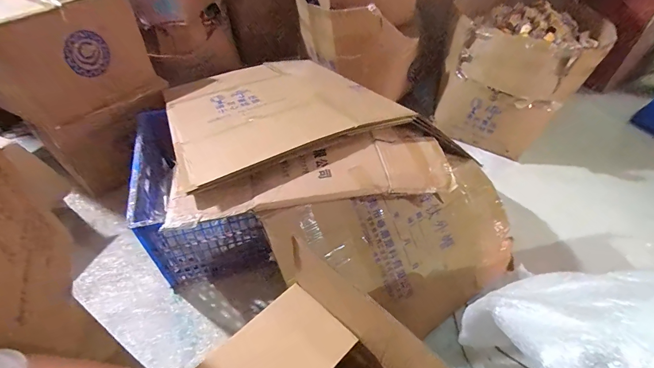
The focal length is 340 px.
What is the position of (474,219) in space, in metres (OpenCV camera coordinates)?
(0.606, 0.145, 1.382)

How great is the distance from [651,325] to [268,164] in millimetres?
877

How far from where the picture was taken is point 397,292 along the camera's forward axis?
118.7 cm

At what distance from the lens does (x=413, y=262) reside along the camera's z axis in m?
1.168

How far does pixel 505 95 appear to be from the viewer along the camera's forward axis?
5.470ft

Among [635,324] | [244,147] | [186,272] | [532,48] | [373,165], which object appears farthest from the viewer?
[532,48]

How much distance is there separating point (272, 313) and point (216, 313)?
704 millimetres

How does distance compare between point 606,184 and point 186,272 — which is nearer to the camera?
point 186,272

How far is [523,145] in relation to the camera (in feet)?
5.885

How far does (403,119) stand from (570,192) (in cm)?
121.1

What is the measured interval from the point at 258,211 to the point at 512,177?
5.026 ft

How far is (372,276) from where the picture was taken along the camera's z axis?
1141 mm

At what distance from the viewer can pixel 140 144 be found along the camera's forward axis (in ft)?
3.837

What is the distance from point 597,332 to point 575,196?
4.724 ft

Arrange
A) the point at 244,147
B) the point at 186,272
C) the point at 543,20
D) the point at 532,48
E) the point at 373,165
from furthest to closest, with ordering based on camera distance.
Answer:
1. the point at 543,20
2. the point at 532,48
3. the point at 186,272
4. the point at 244,147
5. the point at 373,165

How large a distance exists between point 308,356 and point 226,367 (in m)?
0.145

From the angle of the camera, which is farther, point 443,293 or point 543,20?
point 543,20

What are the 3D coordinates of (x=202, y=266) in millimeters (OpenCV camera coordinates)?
(-466, 310, 1282)

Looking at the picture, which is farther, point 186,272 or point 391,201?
point 186,272

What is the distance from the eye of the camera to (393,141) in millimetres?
1138

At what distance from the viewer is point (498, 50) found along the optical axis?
5.202 feet

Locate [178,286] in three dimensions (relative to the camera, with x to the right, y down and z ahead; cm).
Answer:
(-56.5, 39.0, 130.3)

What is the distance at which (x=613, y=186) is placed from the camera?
1.674m
